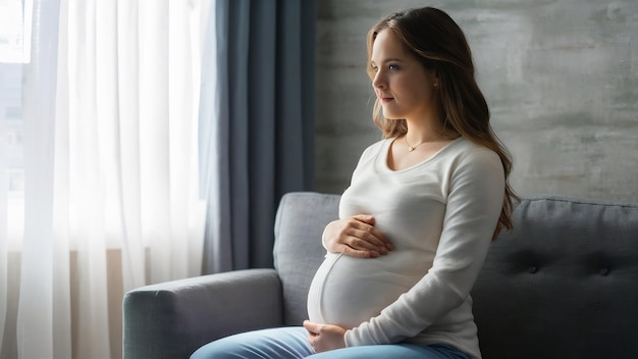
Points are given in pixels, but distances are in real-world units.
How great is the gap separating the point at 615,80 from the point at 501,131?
370mm

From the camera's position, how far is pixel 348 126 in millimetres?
2934

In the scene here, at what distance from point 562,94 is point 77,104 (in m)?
1.46

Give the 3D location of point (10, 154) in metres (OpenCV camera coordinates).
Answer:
(-0.90, -0.07, 2.38)

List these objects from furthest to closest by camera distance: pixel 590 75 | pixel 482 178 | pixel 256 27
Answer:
pixel 256 27
pixel 590 75
pixel 482 178

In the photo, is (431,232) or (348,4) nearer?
(431,232)

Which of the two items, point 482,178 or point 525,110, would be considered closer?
point 482,178

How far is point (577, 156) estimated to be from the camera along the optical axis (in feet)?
7.81

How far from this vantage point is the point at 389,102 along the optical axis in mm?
1843

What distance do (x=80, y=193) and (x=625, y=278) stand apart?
1593 mm

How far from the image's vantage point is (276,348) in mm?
1859

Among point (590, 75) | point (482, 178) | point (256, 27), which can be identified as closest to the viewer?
point (482, 178)

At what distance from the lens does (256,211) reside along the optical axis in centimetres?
286

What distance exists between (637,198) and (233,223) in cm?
130

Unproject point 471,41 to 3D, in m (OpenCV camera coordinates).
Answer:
(0.48, -0.44, 2.58)

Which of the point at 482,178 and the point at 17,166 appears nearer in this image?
the point at 482,178

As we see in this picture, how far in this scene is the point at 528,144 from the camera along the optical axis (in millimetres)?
2467

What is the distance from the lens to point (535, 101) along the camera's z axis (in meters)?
2.45

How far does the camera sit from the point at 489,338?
2004mm

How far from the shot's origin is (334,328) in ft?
5.65

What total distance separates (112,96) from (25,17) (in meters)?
0.34

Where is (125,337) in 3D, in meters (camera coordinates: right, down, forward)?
(-0.47, 0.39, 2.00)

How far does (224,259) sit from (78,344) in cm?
54
